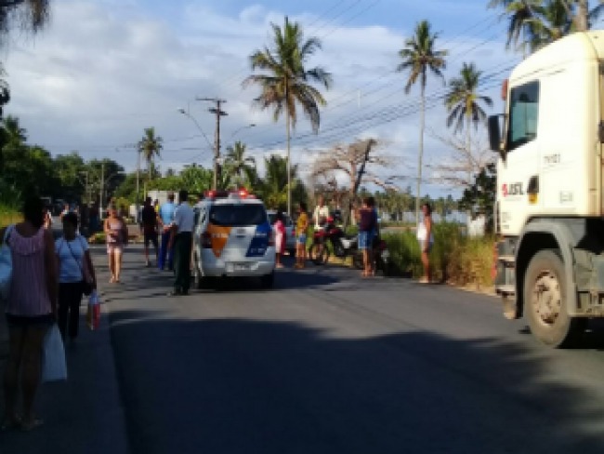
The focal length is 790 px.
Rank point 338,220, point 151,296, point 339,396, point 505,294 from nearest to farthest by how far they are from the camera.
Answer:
point 339,396, point 505,294, point 151,296, point 338,220

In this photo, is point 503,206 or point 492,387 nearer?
point 492,387

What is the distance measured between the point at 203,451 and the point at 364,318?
21.2 ft

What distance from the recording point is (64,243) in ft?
33.0

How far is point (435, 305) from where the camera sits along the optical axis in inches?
531

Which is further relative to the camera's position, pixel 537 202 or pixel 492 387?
pixel 537 202

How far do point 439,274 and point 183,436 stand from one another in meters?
12.5

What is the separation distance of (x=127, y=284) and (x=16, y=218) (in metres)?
3.07

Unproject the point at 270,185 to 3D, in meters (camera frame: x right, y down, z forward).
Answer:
(-1.99, -2.64, 50.56)

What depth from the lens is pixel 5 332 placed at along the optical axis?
34.3ft

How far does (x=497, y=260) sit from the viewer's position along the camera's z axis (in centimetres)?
1041

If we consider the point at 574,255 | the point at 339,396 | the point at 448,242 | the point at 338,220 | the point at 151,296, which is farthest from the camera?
the point at 338,220

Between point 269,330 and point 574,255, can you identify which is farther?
point 269,330

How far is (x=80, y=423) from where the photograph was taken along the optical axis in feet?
21.7

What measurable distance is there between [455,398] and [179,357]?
3.53 m

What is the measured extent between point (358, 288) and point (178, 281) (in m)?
3.69

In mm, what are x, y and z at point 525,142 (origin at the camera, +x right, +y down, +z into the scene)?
(2746, -1033, 9727)

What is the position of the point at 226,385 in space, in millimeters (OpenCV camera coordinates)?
(-749, 1567, 7828)

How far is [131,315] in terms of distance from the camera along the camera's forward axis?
12.7 meters

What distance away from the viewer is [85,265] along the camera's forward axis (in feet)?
32.9

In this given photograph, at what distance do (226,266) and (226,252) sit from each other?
0.91ft

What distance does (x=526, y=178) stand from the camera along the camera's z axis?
9.66 metres

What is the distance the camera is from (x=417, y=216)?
44938 mm
